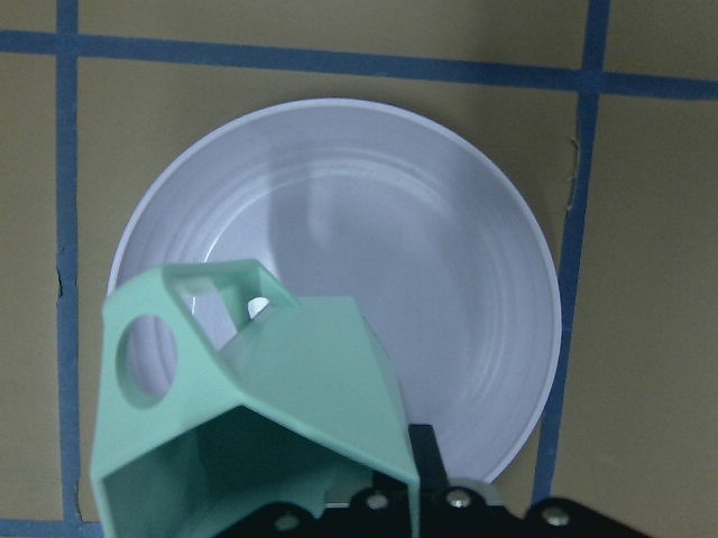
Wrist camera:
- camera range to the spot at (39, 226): 24 centimetres.
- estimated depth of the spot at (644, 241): 25 centimetres.
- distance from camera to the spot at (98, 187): 24 centimetres.
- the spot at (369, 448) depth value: 12 centimetres.
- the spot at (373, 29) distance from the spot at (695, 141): 16 centimetres.
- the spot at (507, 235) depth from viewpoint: 23 centimetres.
